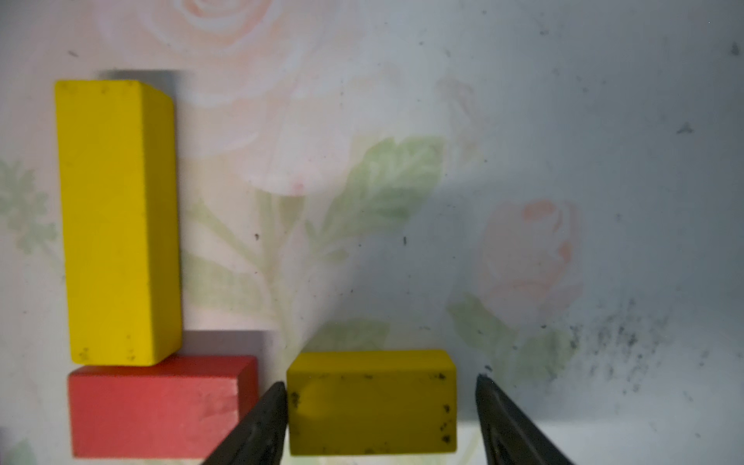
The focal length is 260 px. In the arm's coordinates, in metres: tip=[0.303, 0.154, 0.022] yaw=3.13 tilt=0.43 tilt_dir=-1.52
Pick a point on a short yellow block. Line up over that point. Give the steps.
Short yellow block: at (372, 403)
Spot straight below the gripper: (374, 387)
Offset right in the image: about -0.001 m
Offset up in the image: about -0.001 m
Image right, in the arm's axes = (cos(yaw), sin(yaw)) = (cos(3.13), sin(3.13)) = (-1.000, 0.012)
Image up, in the arm's axes = (-sin(yaw), cos(yaw)) = (-0.012, -1.000)
Move = offset right * image right + offset up * image up = -0.001 * (-1.000, 0.012) + (-0.001) * (-0.012, -1.000) = (0.001, 0.001) m
New position = tip + move = (0.303, 0.154) + (0.001, 0.001) = (0.304, 0.155) m
Length of the move = sqrt(0.001^2 + 0.001^2) = 0.001 m
Lined up before the move (within 0.02 m)? 0.001 < 0.02, so yes
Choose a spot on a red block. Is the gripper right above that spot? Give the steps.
Red block: at (157, 406)
Spot straight below the gripper: (374, 387)
Offset right in the image: about -0.077 m
Offset up in the image: about -0.005 m
Image right, in the arm's axes = (cos(yaw), sin(yaw)) = (cos(3.13), sin(3.13)) = (-1.000, 0.012)
Image up, in the arm's axes = (-sin(yaw), cos(yaw)) = (-0.012, -1.000)
Move = offset right * image right + offset up * image up = -0.077 * (-1.000, 0.012) + (-0.005) * (-0.012, -1.000) = (0.077, 0.004) m
New position = tip + move = (0.303, 0.154) + (0.077, 0.004) = (0.380, 0.158) m
Length of the move = sqrt(0.077^2 + 0.004^2) = 0.077 m
Lined up (within 0.02 m)? 0.077 >= 0.02, so no
